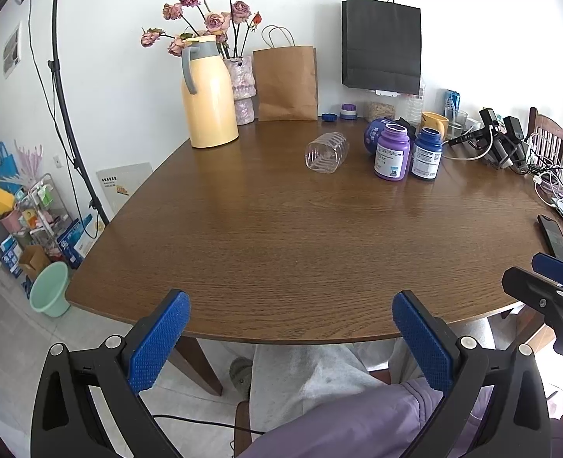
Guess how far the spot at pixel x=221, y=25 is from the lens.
Approx. 453 millimetres
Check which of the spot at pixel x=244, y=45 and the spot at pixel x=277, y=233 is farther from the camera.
The spot at pixel x=244, y=45
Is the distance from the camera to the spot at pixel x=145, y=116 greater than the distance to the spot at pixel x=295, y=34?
Yep
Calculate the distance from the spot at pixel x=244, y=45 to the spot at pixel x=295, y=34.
Approx. 178 millimetres
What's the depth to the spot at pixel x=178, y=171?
Approx. 498 millimetres
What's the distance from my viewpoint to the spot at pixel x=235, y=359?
Approx. 852 millimetres
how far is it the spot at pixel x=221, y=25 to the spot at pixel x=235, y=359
Approx. 1139 millimetres
